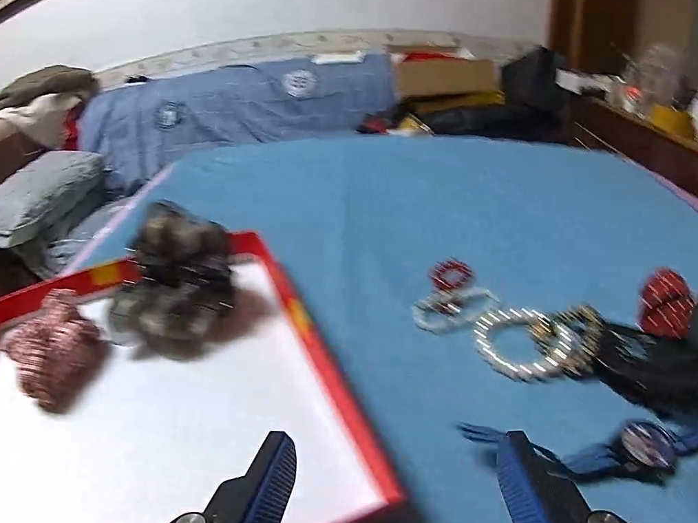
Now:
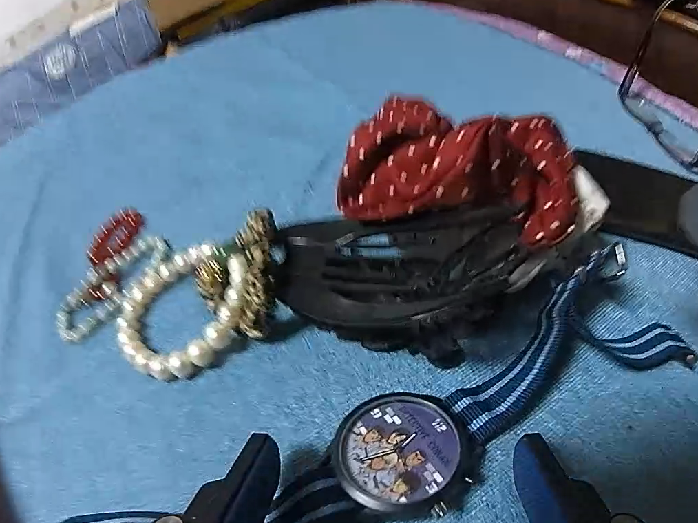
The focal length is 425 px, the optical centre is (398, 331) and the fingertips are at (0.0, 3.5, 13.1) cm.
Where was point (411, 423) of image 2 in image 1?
[652, 436]
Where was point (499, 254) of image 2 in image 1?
out of view
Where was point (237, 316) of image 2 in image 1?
[567, 360]
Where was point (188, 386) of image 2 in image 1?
[528, 385]
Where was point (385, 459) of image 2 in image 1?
[641, 447]
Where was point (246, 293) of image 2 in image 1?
[580, 350]
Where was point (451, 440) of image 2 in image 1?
[669, 450]
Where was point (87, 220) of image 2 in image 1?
[413, 251]
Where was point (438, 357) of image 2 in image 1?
[659, 413]
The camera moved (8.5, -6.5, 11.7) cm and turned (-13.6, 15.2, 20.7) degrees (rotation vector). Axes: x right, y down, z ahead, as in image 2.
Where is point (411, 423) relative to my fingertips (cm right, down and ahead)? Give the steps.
In image 1: (652, 436)
Lens distortion: noticeable, but triangulation still works here
Corrected for the turn = (652, 436) rotated by (13.6, -15.2, -20.7) degrees = (518, 263)
Parallax in y = 263 - 423 = -160 px
Pixels from centre = 263 - 331 = -68 px
Depth = (focal length * move down - pixels from centre * move ahead) / parallax = (425 * (-6.5) - (-68) * 11.7) / (-160) = (-2762.5 - (-795.6)) / (-160) = -1966.9 / (-160) = 12.3 cm
Right of the camera = (x - centre x) * depth / focal length = (411 - 398) * 12.3 / 425 = 0.4 cm
Down from the camera = (y - centre y) * depth / focal length = (423 - 331) * 12.3 / 425 = 2.7 cm
Offset = (right, down, depth) - fingertips = (0.4, 2.7, 12.3) - (0.0, 3.5, 13.1) = (0.4, -0.8, -0.8) cm
Would the fingertips close on that exact spot? maybe
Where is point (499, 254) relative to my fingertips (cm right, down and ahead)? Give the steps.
In image 1: out of view, so can't triangulate
Depth by eye ≈ 13.5 cm
Right of the camera = (x - centre x) * depth / focal length = (499 - 398) * 13.5 / 425 = 3.2 cm
Down from the camera = (y - centre y) * depth / focal length = (254 - 331) * 13.5 / 425 = -2.4 cm
Offset = (right, down, depth) - fingertips = (3.2, -2.4, 13.5) - (0.0, 3.5, 13.1) = (3.2, -5.9, 0.4) cm
Would the fingertips close on that exact spot? no
